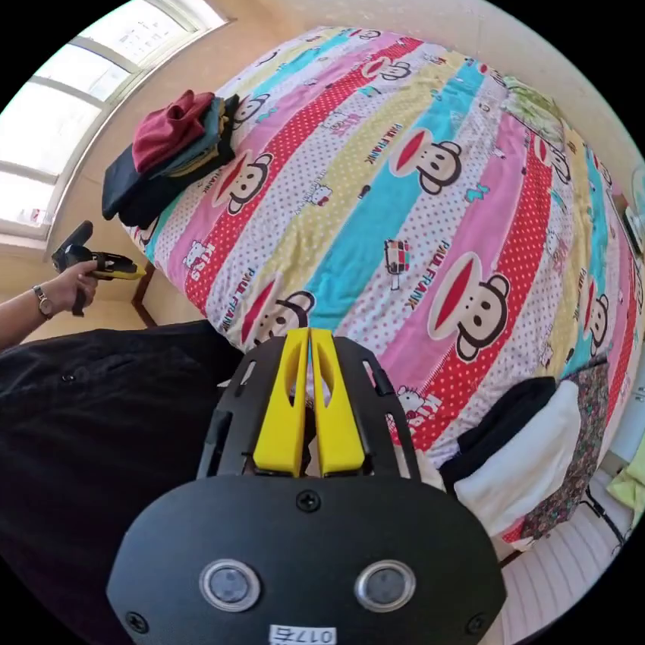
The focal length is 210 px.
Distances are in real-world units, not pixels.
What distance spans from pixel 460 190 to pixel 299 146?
45.3 centimetres

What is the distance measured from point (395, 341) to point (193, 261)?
0.59 metres

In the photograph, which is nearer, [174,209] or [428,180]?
[428,180]

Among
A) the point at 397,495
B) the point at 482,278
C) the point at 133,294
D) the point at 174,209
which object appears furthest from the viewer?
the point at 133,294

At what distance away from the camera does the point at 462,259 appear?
0.42 meters

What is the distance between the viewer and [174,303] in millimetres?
1371

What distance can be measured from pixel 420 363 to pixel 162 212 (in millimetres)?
948

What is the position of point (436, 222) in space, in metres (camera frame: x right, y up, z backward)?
(0.274, 0.239, -0.439)

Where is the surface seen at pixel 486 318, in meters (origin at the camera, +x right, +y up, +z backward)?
(0.375, 0.015, -0.407)

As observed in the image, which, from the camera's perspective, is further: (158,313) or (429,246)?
(158,313)

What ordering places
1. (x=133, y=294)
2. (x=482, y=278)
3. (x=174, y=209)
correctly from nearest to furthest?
1. (x=482, y=278)
2. (x=174, y=209)
3. (x=133, y=294)

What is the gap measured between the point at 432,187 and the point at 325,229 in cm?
29.9

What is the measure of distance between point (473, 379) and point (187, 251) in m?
0.84

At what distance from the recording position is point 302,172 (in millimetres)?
487

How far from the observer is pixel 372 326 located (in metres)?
0.46

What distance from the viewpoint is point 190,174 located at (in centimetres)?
52.9

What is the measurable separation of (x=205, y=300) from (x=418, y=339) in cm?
54.9

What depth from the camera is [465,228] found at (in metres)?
0.42

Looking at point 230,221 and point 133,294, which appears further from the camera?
point 133,294

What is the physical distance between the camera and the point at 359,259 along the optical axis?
46.5 cm

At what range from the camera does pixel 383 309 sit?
459mm

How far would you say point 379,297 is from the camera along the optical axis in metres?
0.46

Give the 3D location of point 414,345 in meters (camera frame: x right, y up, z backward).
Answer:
(0.200, -0.048, -0.435)
